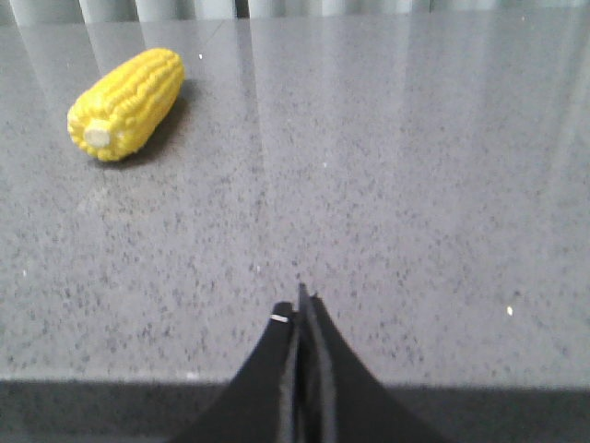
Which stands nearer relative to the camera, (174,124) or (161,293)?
(161,293)

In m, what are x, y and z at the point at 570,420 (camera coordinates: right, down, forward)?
(0.100, 0.075, 0.163)

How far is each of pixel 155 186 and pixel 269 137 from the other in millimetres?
97

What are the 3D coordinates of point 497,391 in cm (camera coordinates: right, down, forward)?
(7.2, 6.3, 16.1)

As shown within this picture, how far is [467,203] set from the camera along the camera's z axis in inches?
10.01

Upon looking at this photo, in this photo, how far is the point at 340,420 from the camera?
6.5cm

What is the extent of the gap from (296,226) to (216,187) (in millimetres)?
65

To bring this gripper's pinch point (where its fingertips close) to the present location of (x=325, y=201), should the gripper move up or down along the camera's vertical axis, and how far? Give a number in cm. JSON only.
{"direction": "up", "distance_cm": 3.7}

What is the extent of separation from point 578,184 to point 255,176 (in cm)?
19.2

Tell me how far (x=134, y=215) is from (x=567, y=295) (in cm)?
21.8

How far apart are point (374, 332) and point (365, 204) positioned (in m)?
0.09

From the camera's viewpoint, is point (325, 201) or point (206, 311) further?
point (325, 201)

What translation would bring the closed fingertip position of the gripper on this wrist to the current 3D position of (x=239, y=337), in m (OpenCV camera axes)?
(-0.024, 0.019, 0.067)

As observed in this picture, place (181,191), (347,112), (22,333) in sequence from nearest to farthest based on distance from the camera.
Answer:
(22,333)
(181,191)
(347,112)

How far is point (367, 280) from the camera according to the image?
0.21 meters

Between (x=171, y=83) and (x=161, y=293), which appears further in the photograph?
(x=171, y=83)

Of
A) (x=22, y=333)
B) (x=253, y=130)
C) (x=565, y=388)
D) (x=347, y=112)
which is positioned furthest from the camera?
(x=347, y=112)

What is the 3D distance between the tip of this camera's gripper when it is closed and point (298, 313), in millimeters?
15

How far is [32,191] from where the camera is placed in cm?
28.6

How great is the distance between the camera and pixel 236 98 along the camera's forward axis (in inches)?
16.19

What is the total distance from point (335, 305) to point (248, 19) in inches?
23.99

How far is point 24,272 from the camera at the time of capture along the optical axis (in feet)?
0.72

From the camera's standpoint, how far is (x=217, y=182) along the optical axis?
28.6 centimetres

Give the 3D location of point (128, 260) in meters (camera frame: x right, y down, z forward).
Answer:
(-0.081, 0.025, 0.225)

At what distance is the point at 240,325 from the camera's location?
0.19 meters

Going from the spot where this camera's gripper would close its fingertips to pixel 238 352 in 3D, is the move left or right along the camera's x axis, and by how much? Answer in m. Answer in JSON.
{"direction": "left", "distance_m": 0.024}

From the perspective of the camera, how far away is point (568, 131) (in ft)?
1.07
